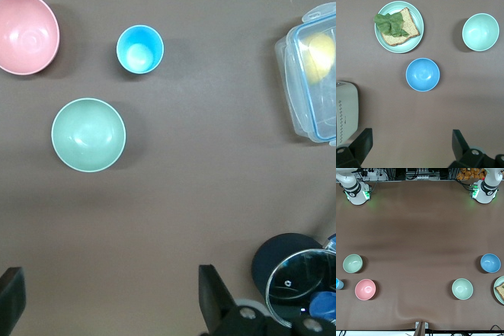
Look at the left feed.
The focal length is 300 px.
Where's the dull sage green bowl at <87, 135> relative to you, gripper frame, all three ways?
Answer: left 71mm, up 62mm, forward 423mm
